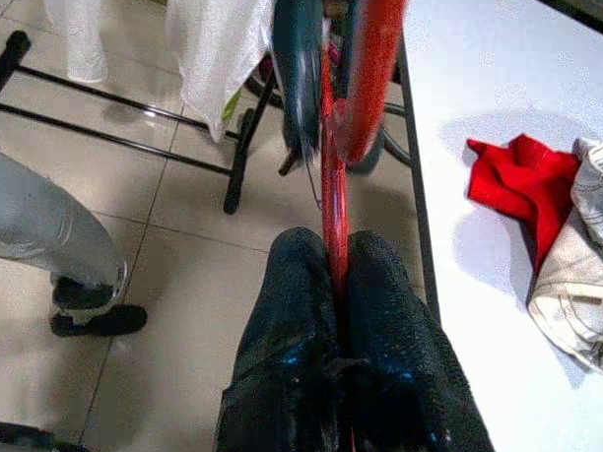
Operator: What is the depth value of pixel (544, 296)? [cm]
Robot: 36.6
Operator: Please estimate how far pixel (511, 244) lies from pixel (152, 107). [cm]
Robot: 106.8
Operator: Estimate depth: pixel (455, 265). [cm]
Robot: 36.9
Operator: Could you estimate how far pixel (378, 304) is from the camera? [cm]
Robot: 6.6
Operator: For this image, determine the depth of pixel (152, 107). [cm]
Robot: 116.9
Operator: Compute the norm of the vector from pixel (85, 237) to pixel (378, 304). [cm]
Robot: 52.2
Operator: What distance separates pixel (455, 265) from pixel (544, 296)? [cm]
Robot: 8.7
